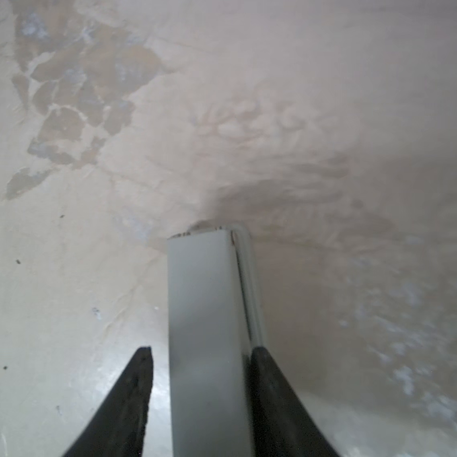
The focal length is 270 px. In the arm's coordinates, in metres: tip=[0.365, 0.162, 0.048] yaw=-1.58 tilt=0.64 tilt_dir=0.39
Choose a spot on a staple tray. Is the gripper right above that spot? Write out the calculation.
Staple tray: pixel (204, 308)
Where the gripper would land: (198, 367)
Gap right in the image ≈ 0.005 m
Gap up in the image ≈ 0.021 m
Image right, in the arm's axes = (cos(yaw), sin(yaw)) = (cos(-1.58), sin(-1.58)) = (-0.009, -1.000)
Image up, in the arm's axes = (-sin(yaw), cos(yaw)) = (1.000, -0.009)
Move = gap right × image right + gap up × image up = 0.005 × (-0.009, -1.000) + 0.021 × (1.000, -0.009) = (0.021, -0.005) m
Goal = tip + move = (0.365, 0.162) + (0.021, -0.005) = (0.386, 0.157) m
Length of the move = √(0.021² + (-0.005)²) = 0.022 m
Lined up (within 0.02 m)? 0.022 ≥ 0.02, so no
